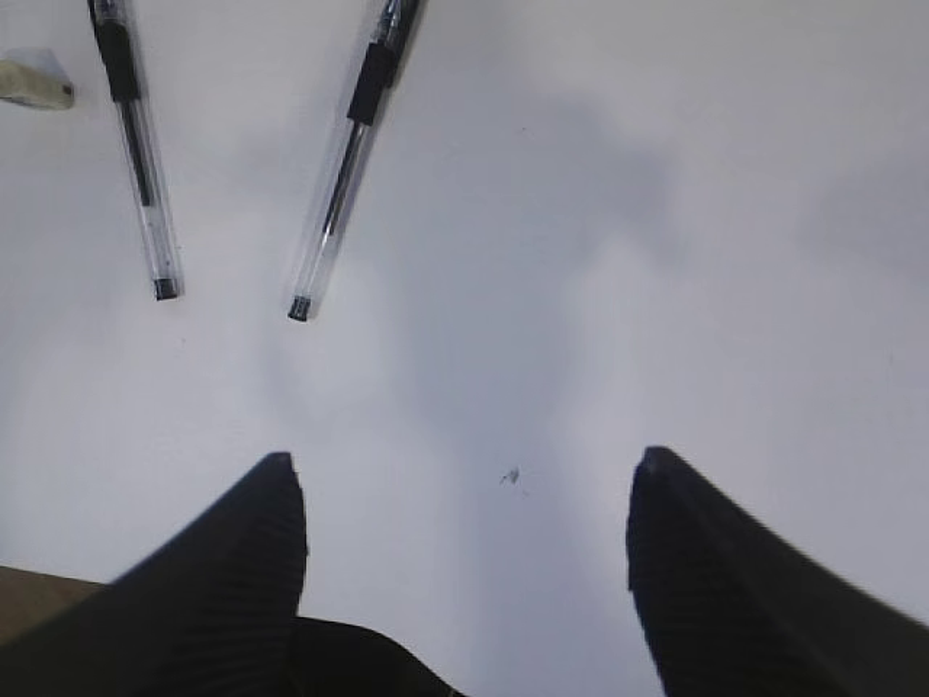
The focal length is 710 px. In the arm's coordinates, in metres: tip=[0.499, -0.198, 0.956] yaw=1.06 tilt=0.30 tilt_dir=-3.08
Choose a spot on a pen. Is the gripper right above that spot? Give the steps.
Pen: at (395, 25)
Where the gripper would land: (521, 314)
Gap right in the picture ≈ -0.050 m
Gap up in the picture ≈ 0.110 m
Picture right, in the arm's axes = (cos(yaw), sin(yaw)) = (cos(1.06), sin(1.06)) = (0.489, 0.872)
Picture up, in the arm's axes = (-sin(yaw), cos(yaw)) = (-0.872, 0.489)
Move = gap right × picture right + gap up × picture up = -0.050 × (0.489, 0.872) + 0.110 × (-0.872, 0.489) = (-0.120, 0.010) m
Goal = tip + move = (0.499, -0.198) + (-0.120, 0.010) = (0.379, -0.188) m
Length of the move = √((-0.120)² + 0.010²) = 0.120 m
Lined up (within 0.02 m)? 0.120 ≥ 0.02, so no
